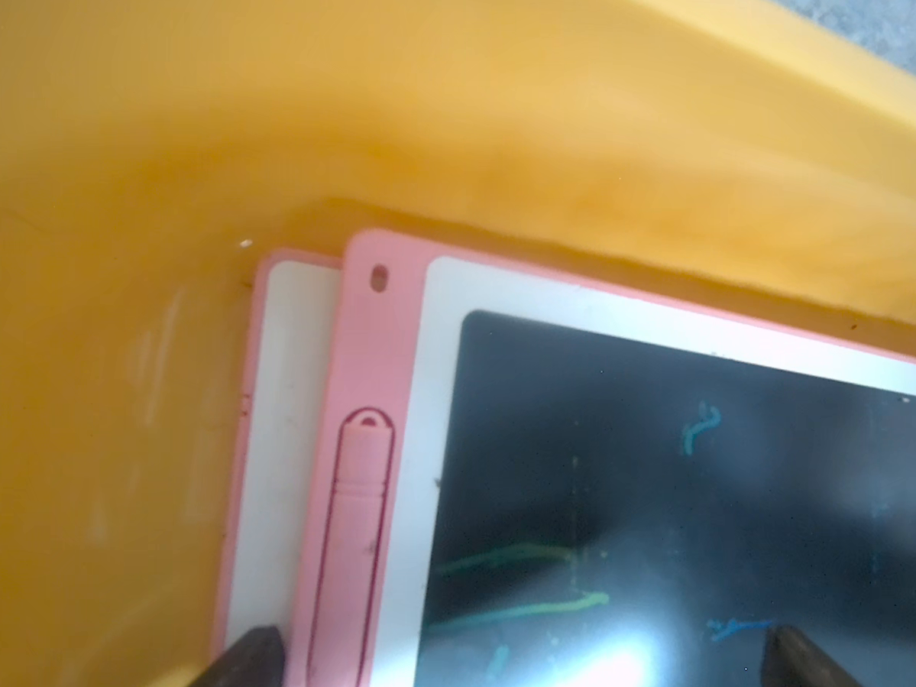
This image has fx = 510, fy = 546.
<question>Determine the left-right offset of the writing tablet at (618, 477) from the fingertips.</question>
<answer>Right 2.1 cm</answer>
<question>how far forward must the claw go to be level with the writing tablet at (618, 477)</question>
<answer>3.2 cm</answer>
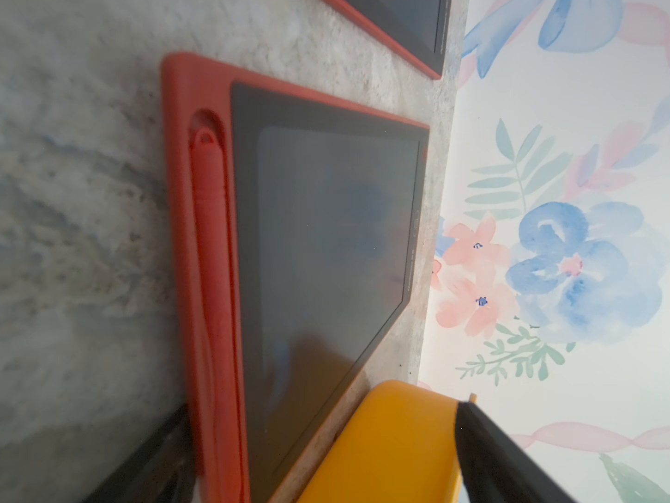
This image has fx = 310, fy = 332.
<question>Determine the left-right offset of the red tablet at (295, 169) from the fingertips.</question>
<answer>Left 1.2 cm</answer>
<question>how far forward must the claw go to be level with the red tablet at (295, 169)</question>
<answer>4.3 cm</answer>
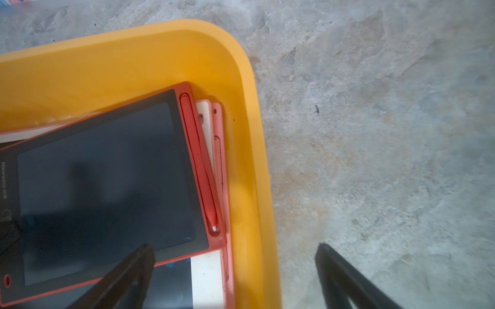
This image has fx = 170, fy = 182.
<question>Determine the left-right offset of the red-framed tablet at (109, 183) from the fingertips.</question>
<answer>Left 11.0 cm</answer>
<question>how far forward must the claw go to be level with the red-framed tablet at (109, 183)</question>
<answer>5.8 cm</answer>
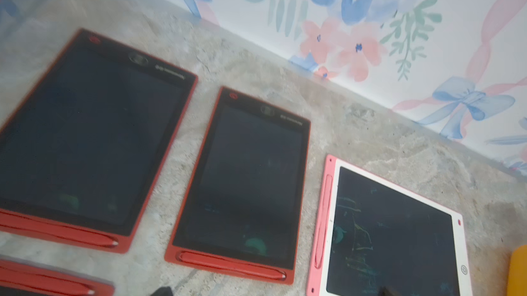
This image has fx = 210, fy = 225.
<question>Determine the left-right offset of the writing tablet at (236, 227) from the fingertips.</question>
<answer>Left 4.5 cm</answer>
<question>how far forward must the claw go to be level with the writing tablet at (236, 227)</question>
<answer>13.1 cm</answer>
